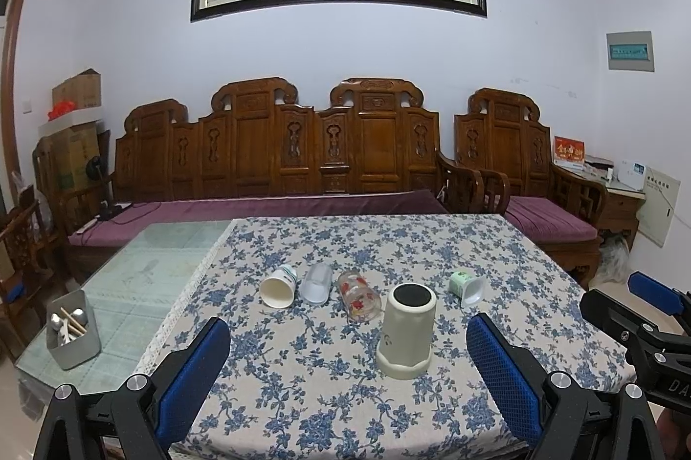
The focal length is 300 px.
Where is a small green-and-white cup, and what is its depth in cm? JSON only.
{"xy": [467, 288], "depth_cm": 57.2}
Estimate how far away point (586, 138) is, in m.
1.598
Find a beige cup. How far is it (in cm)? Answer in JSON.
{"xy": [407, 337], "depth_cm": 39.3}
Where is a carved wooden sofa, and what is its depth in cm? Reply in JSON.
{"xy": [277, 156], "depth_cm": 161.9}
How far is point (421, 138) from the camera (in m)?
1.608
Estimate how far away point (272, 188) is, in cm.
165.4
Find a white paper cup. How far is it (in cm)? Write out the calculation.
Pixel: (279, 287)
Edges: (259, 287), (297, 287)
Size in pixels = 297 - 259 = 38 px
Physical size: about 7.7 cm
Depth = focal length * physical size / size in pixels = 300 * 7.7 / 38 = 60.8 cm
